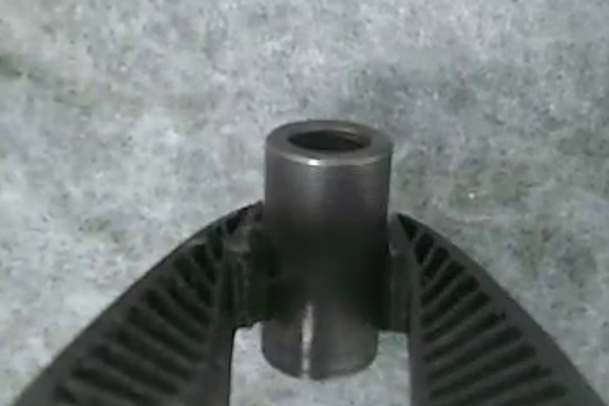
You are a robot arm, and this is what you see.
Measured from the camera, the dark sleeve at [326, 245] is 11.6 centimetres away.
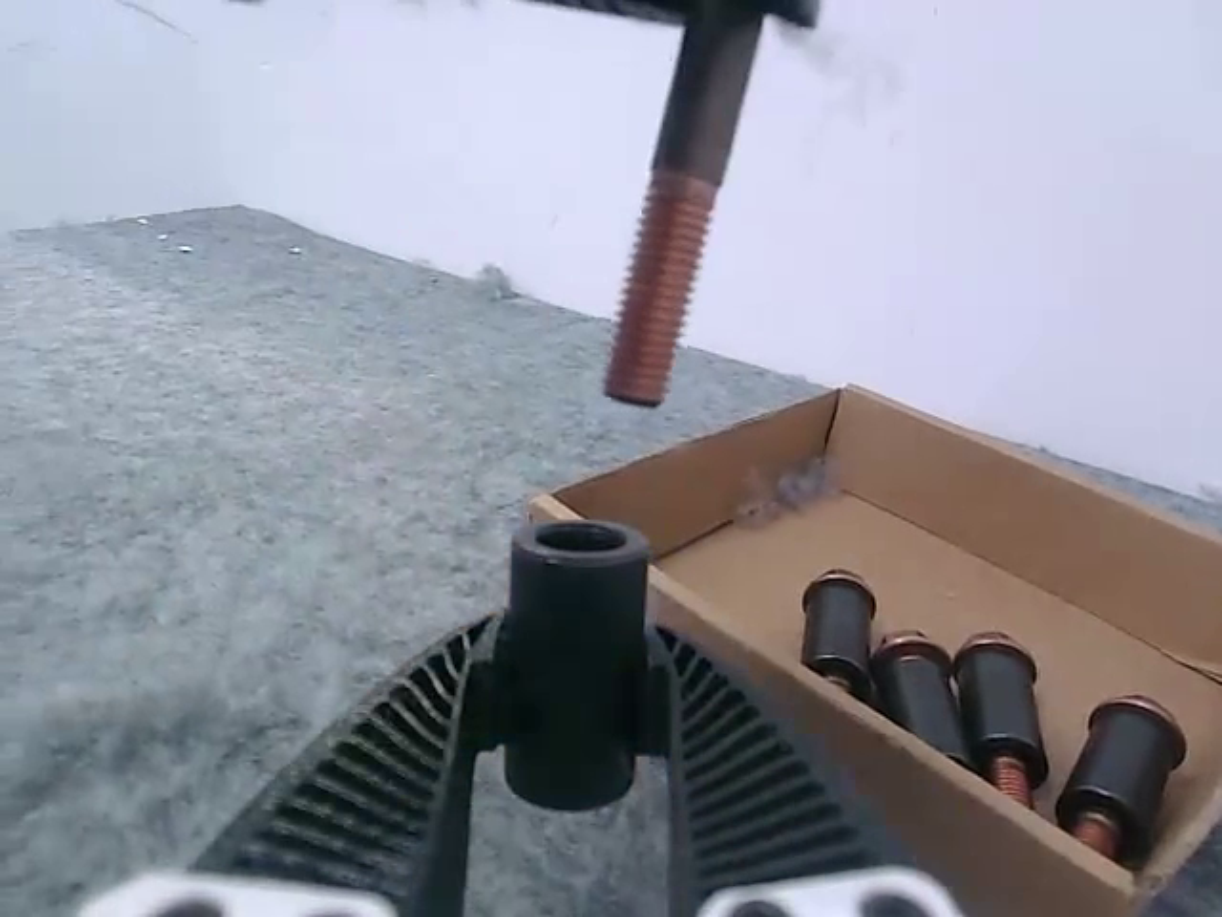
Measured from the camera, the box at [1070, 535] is 29.5 centimetres away.
